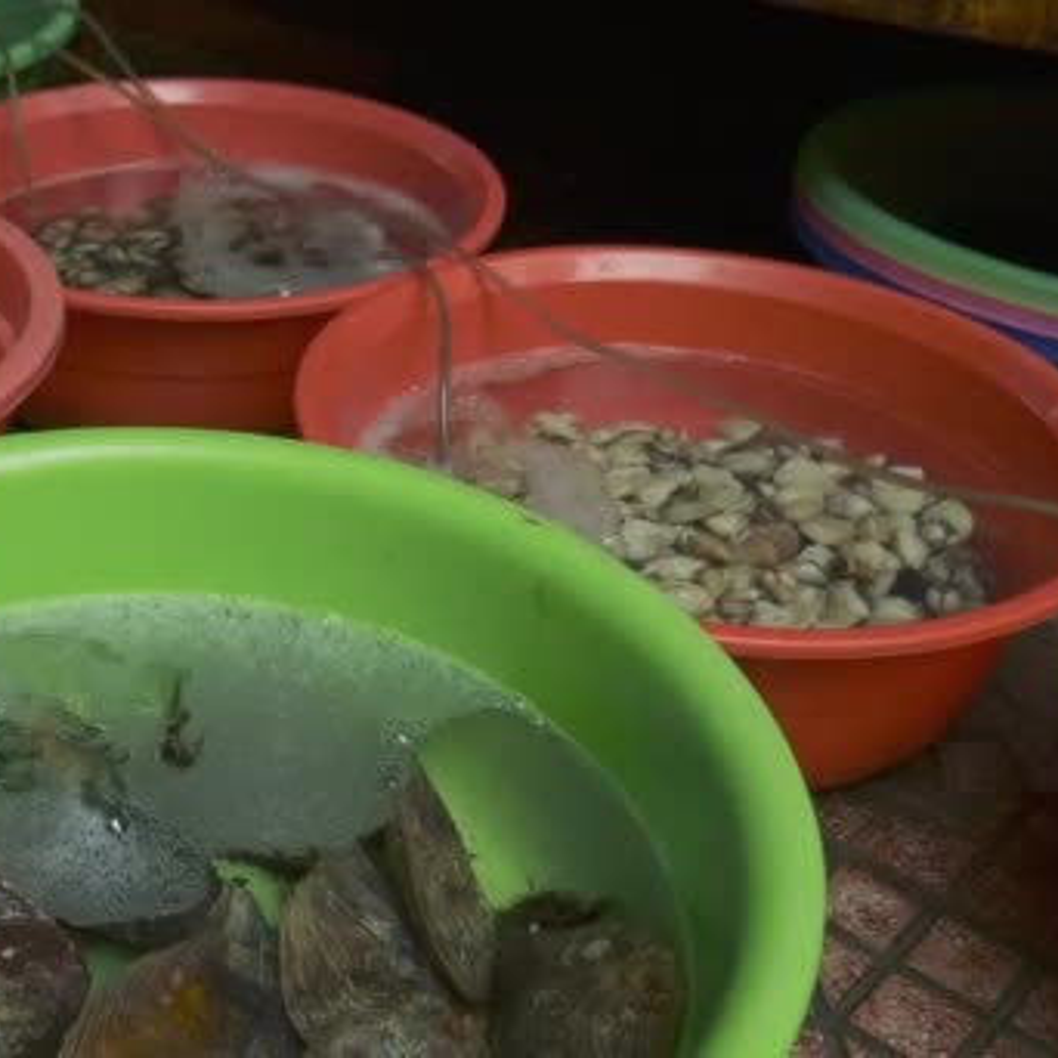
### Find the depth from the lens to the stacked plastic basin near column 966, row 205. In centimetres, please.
190.8

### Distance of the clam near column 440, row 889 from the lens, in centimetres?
118.0

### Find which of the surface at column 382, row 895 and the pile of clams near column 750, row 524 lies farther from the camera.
pile of clams near column 750, row 524

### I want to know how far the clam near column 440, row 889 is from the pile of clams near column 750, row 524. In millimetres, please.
515

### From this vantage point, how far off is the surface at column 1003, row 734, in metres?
1.544

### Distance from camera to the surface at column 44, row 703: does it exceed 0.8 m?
yes

